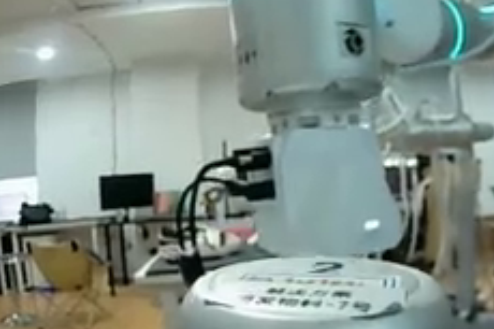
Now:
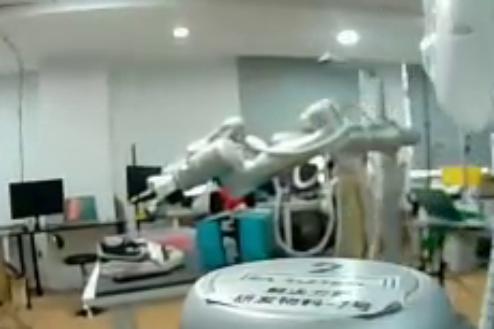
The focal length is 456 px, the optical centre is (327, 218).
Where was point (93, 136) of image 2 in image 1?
[185, 132]
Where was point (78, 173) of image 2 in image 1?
[169, 167]
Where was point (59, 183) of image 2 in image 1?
[149, 177]
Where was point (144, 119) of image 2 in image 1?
[235, 116]
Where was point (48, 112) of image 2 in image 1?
[140, 109]
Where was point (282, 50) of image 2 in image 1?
hidden
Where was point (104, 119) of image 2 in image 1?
[194, 116]
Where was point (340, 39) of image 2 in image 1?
hidden
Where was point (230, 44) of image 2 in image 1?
hidden
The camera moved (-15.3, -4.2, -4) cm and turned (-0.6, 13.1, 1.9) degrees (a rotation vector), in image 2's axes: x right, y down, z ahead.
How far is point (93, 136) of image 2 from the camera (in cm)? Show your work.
In image 1: (185, 132)
Lens distortion: too large to triangulate
Depth ≈ 439.6 cm
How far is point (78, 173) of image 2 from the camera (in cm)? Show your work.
In image 1: (169, 167)
Lens distortion: too large to triangulate
Depth ≈ 436.3 cm
